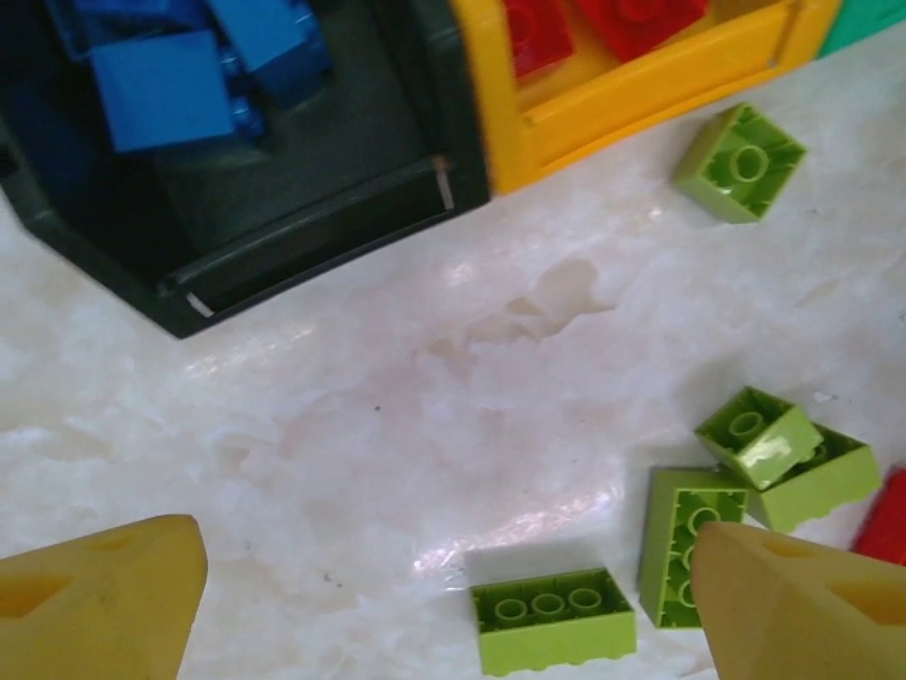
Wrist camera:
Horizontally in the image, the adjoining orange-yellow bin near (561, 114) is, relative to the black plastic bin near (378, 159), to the right.
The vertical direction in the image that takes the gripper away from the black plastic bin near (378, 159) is down.
